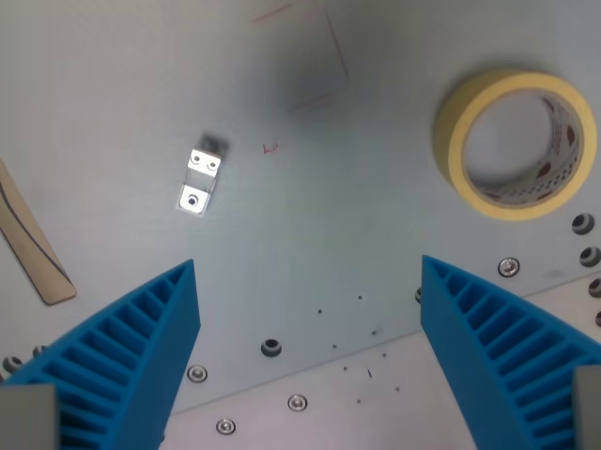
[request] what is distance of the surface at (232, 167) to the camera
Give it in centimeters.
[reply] 43.2 centimetres
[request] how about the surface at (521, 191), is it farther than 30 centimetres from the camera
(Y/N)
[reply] Y
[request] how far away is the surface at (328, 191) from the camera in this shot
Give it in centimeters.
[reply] 44.0 centimetres
